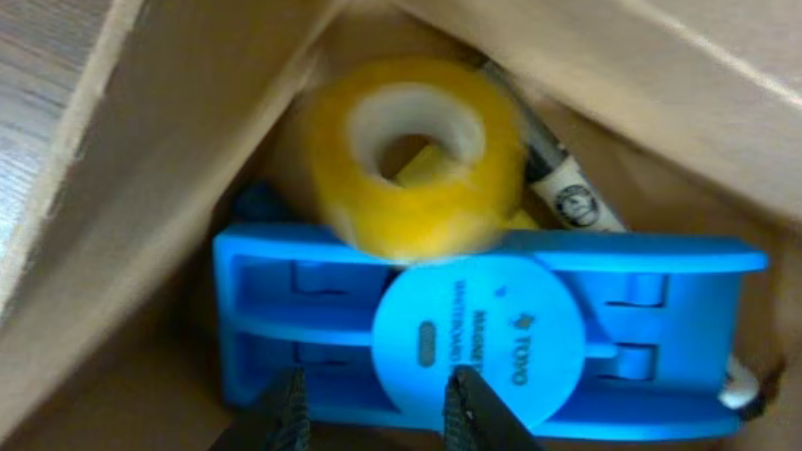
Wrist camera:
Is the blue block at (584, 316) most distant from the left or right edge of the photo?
Left.
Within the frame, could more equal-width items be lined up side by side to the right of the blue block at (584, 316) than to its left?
No.
